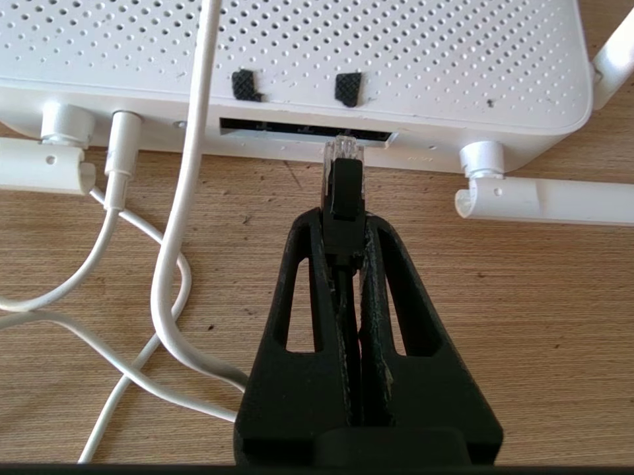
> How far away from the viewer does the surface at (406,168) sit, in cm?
17.6 centimeters
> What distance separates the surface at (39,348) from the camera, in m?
0.136 meters
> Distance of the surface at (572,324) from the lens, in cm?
16.7 centimeters
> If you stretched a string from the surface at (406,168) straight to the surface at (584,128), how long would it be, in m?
0.089 meters
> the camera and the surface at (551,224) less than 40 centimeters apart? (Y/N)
Y
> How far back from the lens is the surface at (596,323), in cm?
16.9 centimeters
